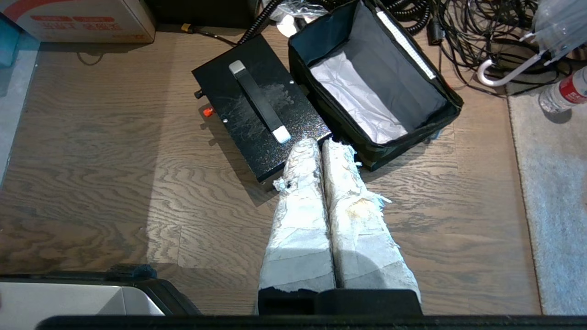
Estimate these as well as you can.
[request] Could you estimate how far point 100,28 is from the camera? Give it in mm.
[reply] Approx. 713 millimetres.
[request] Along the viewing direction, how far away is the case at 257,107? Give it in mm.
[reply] Approx. 550 millimetres.
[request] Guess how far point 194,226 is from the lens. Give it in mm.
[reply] Approx. 656 millimetres.
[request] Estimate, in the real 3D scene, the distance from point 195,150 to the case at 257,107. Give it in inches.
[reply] Approx. 9.1 inches.
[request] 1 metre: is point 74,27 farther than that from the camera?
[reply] No.
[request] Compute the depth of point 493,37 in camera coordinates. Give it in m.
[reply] Approx. 0.740 metres.
